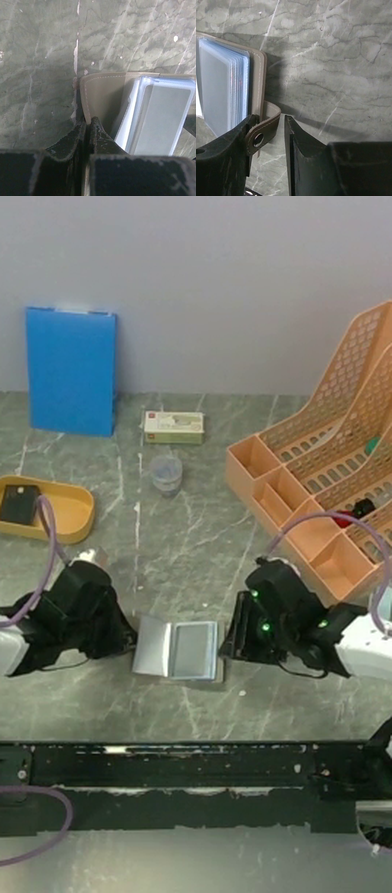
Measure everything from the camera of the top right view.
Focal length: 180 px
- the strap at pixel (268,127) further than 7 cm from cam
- yes
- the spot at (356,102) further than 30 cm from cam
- no
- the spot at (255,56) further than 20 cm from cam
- no
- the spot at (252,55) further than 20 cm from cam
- no
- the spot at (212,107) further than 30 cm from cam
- no
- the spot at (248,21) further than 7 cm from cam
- yes
